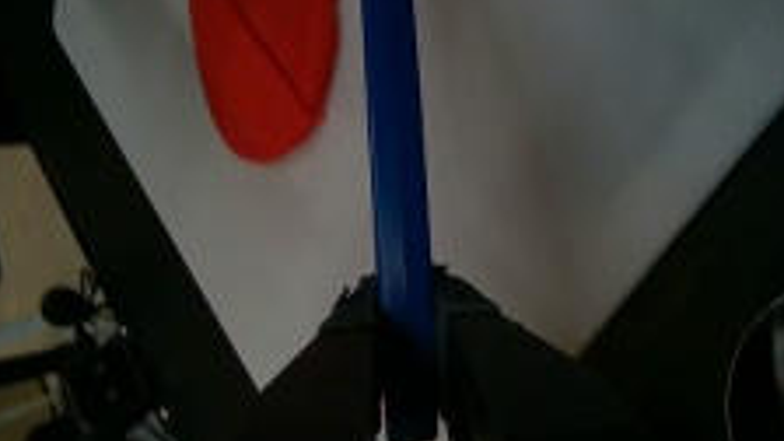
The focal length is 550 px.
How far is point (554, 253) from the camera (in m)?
0.20
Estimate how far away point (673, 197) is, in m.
0.17
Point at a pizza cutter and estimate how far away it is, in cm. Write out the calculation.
Position in the image: (390, 106)
Opposite edges: (368, 119), (421, 117)
Size in pixels = √((421 − 368)² + (119 − 117)²) = 53 px
Real size ≈ 1.2 cm
Distance from the camera = focal length × real size ÷ size in pixels = 550 × 1.2 ÷ 53 = 12.5 cm
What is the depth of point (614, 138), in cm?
17.8
